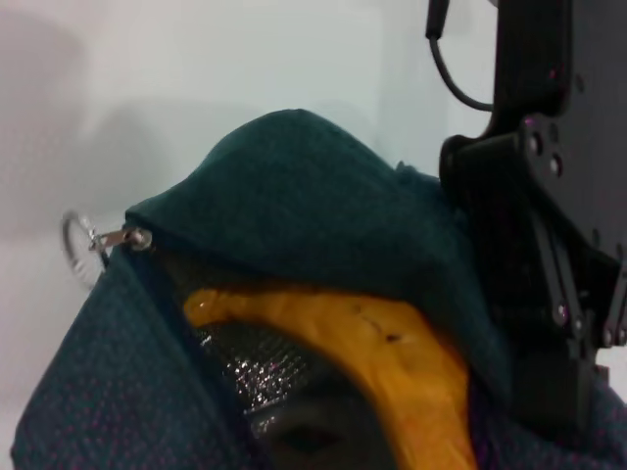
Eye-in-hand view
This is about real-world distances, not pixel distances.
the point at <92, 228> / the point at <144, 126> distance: 95 mm
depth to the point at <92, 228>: 306 mm
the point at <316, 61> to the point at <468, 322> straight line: 325 mm
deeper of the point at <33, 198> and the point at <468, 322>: the point at <33, 198>
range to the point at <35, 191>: 332 mm
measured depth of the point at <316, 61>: 458 mm
